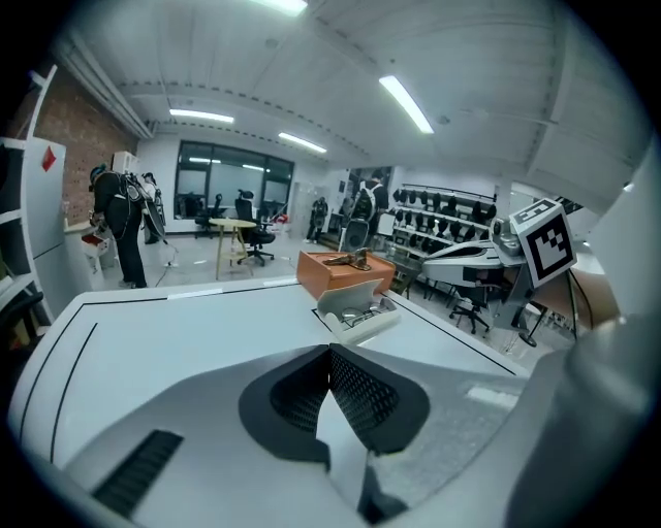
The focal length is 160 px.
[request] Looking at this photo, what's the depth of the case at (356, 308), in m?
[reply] 0.31
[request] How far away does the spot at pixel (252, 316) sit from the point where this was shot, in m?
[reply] 0.25
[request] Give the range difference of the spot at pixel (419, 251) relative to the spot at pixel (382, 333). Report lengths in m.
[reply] 2.51
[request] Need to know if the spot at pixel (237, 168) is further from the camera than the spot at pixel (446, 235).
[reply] yep
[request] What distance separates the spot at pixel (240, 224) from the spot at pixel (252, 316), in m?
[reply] 1.86
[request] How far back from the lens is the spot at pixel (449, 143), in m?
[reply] 2.06
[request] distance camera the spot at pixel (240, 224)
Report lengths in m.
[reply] 1.73
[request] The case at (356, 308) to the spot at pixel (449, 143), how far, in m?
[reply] 3.73
